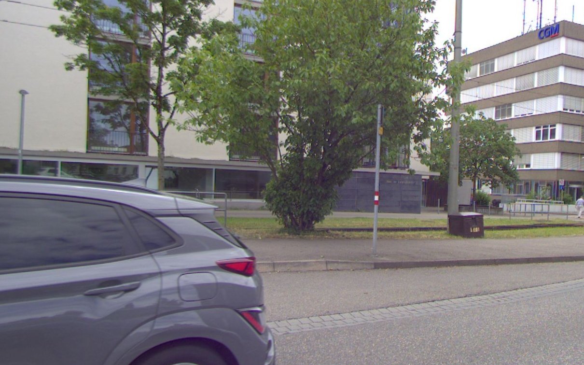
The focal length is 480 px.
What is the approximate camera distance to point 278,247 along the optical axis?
3126 millimetres

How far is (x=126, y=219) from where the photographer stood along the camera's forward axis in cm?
283

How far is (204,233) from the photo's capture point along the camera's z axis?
3.32m

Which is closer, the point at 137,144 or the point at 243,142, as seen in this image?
the point at 243,142

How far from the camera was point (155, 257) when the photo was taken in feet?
12.7

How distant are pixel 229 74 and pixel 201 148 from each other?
15.3 m

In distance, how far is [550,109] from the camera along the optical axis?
54194 millimetres

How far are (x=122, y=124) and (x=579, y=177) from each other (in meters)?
52.8

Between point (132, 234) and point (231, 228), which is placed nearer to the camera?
point (132, 234)

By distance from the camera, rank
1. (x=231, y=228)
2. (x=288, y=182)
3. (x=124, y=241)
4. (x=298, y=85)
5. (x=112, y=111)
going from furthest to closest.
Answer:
(x=112, y=111), (x=288, y=182), (x=298, y=85), (x=231, y=228), (x=124, y=241)

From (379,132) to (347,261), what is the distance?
3.76m

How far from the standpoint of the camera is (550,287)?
298 inches

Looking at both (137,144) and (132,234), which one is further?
(137,144)

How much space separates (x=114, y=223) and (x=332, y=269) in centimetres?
608

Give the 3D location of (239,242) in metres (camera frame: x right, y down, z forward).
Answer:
(-0.33, 0.37, 3.13)

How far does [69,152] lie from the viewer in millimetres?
21744

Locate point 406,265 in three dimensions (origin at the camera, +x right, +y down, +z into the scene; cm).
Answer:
(221, 155, 899)

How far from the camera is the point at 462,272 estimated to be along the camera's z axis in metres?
8.42

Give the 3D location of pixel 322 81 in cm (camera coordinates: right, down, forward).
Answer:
(61, -189, 936)

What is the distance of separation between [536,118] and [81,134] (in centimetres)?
5217

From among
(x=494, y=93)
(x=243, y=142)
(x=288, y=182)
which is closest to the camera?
(x=243, y=142)

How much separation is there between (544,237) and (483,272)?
629 centimetres

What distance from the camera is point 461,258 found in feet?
31.8
